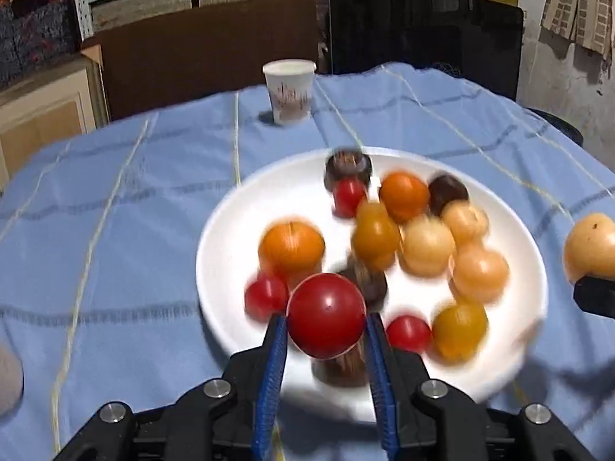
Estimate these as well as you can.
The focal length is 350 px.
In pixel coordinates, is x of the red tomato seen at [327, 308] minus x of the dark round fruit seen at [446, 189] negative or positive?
Negative.
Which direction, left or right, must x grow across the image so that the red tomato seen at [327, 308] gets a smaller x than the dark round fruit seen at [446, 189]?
Right.
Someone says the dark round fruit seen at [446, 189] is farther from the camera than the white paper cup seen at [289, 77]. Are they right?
No.
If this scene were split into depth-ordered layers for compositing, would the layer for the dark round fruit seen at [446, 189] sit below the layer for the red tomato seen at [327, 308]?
Yes.
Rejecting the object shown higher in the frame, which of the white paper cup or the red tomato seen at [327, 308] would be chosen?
The red tomato.
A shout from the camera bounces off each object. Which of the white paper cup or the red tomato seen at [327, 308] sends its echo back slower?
The white paper cup.
